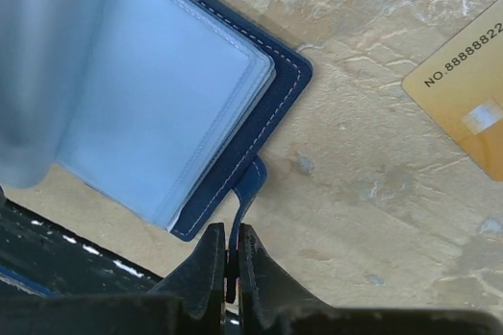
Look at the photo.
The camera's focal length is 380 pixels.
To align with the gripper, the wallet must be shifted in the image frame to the right.
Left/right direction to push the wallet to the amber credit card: right.
